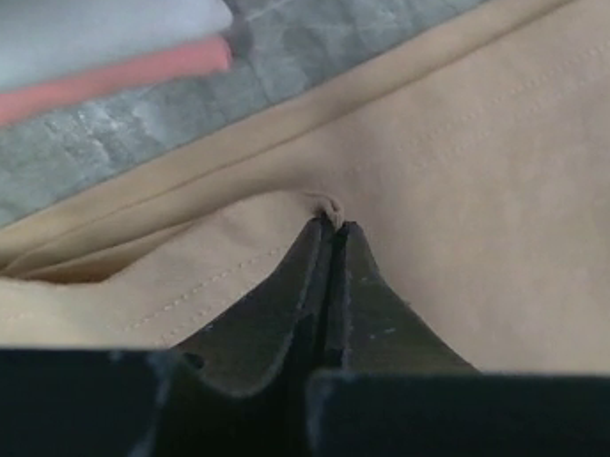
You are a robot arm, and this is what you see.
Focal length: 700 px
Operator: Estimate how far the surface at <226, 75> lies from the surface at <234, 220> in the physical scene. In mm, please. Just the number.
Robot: 38
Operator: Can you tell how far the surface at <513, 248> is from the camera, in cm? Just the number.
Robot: 19.1
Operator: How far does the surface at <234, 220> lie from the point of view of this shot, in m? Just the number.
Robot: 0.183
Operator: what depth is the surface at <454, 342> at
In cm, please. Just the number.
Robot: 20.2
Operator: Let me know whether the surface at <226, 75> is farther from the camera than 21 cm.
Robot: no
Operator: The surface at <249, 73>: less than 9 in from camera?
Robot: yes
